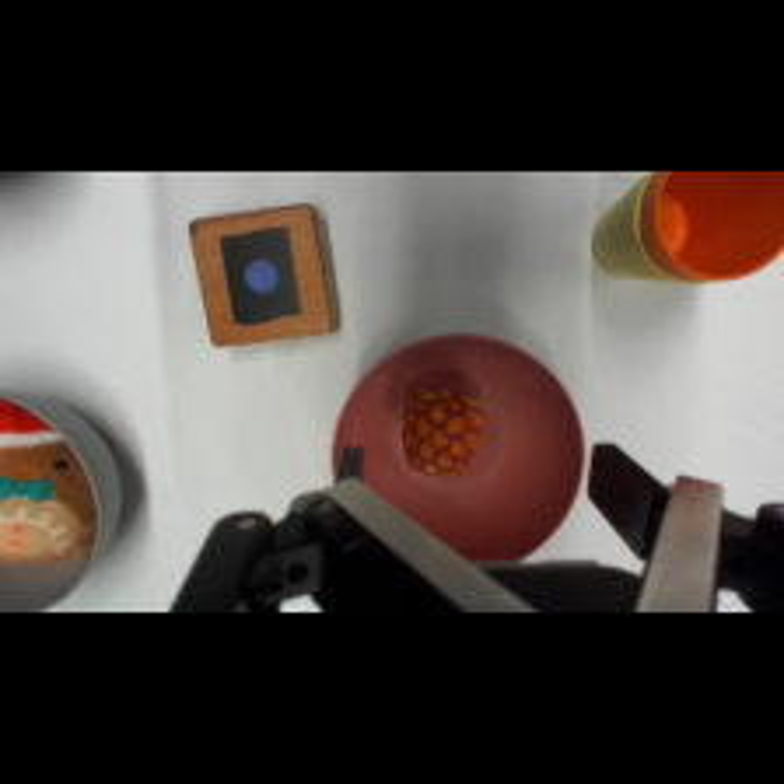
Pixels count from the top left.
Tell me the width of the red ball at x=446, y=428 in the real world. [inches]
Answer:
2.4 inches
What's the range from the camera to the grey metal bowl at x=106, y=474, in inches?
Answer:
12.5 inches
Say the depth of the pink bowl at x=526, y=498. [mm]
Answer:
331 millimeters
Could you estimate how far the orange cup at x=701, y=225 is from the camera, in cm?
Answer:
28.9 centimeters
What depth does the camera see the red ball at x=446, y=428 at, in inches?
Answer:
13.2 inches
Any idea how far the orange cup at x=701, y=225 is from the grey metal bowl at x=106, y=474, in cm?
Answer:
46.1 centimeters
